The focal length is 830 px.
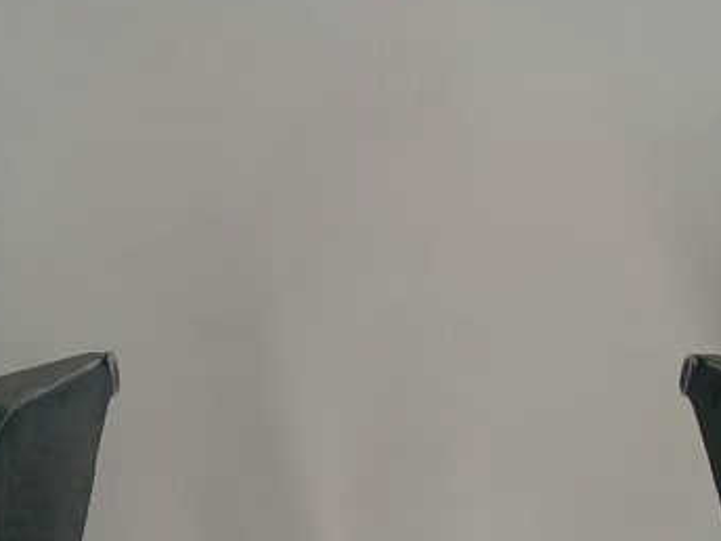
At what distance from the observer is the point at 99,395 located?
0.098 meters

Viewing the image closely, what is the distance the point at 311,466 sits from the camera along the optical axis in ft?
0.661

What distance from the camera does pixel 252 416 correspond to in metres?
0.205

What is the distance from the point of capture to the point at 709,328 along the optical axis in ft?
0.805
